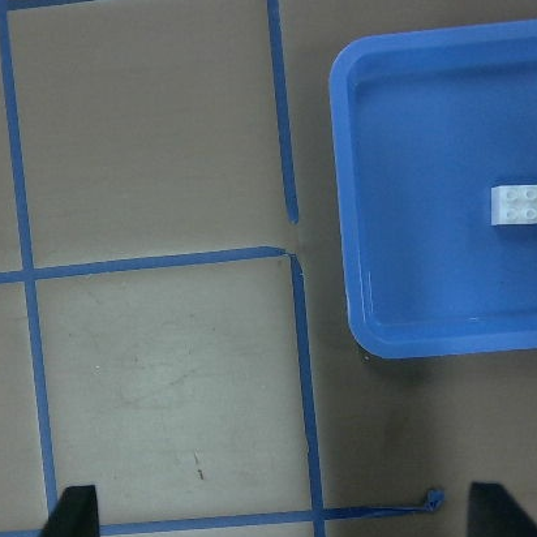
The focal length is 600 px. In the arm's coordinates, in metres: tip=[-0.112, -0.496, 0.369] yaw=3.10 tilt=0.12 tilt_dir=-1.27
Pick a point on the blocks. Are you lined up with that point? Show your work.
Blocks: at (533, 202)
Going straight down, the gripper lands at: (274, 338)
Error right in the image ~ 0.217 m
Error up in the image ~ 0.112 m
Image right, in the arm's axes = (cos(yaw), sin(yaw)) = (cos(3.10), sin(3.10)) = (-0.999, 0.042)
Image up, in the arm's axes = (-sin(yaw), cos(yaw)) = (-0.042, -0.999)
Move = error right * image right + error up * image up = 0.217 * (-0.999, 0.042) + 0.112 * (-0.042, -0.999) = (-0.221, -0.103) m
New position = tip + move = (-0.112, -0.496) + (-0.221, -0.103) = (-0.333, -0.599) m
Length of the move = sqrt((-0.221)**2 + (-0.103)**2) = 0.244 m
Lined up (within 0.02 m)? 0.244 >= 0.02, so no
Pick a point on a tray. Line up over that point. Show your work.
Tray: at (471, 336)
Going straight down, the gripper lands at: (274, 338)
Error right in the image ~ 0.161 m
Error up in the image ~ 0.003 m
Image right, in the arm's axes = (cos(yaw), sin(yaw)) = (cos(3.10), sin(3.10)) = (-0.999, 0.042)
Image up, in the arm's axes = (-sin(yaw), cos(yaw)) = (-0.042, -0.999)
Move = error right * image right + error up * image up = 0.161 * (-0.999, 0.042) + 0.003 * (-0.042, -0.999) = (-0.161, 0.004) m
New position = tip + move = (-0.112, -0.496) + (-0.161, 0.004) = (-0.273, -0.492) m
Length of the move = sqrt((-0.161)**2 + 0.004**2) = 0.161 m
Lined up before moving (within 0.02 m)? 0.161 >= 0.02, so no
